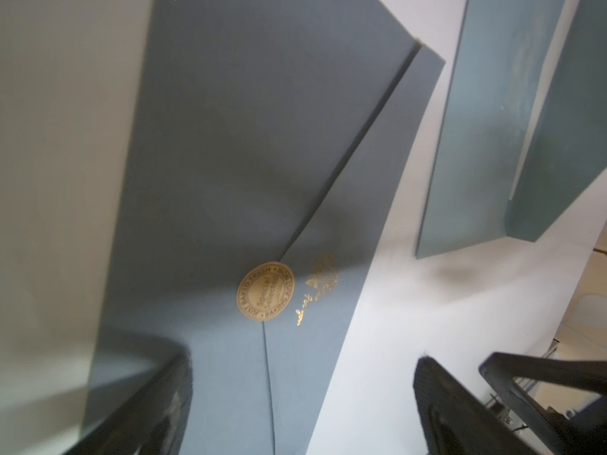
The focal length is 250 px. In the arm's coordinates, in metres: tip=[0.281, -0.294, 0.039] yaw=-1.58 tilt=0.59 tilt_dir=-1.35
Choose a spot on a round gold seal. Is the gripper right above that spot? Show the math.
Round gold seal: at (266, 291)
Spot straight below the gripper: (274, 331)
Error right in the image ~ -0.003 m
Error up in the image ~ 0.021 m
Image right, in the arm's axes = (cos(yaw), sin(yaw)) = (cos(-1.58), sin(-1.58)) = (-0.009, -1.000)
Image up, in the arm's axes = (-sin(yaw), cos(yaw)) = (1.000, -0.009)
Move = error right * image right + error up * image up = -0.003 * (-0.009, -1.000) + 0.021 * (1.000, -0.009) = (0.021, 0.003) m
Target = tip + move = (0.281, -0.294) + (0.021, 0.003) = (0.302, -0.291) m
Length of the move = sqrt(0.021**2 + 0.003**2) = 0.021 m
Lined up (within 0.02 m)? 0.021 >= 0.02, so no
